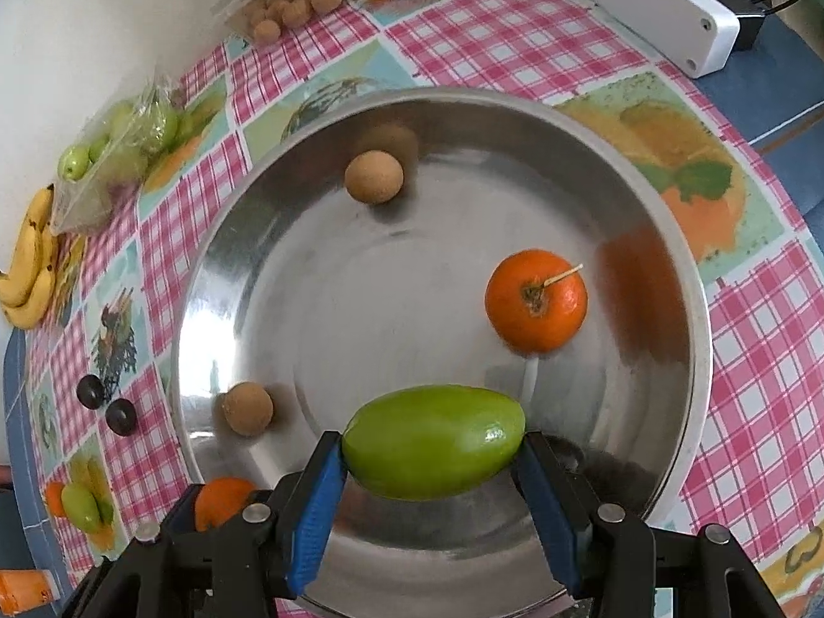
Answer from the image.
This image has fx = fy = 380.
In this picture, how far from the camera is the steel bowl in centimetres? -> 17.9
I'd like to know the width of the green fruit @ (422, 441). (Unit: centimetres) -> 3.5
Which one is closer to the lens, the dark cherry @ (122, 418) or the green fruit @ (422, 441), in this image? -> green fruit
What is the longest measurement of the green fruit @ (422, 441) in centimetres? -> 5.6
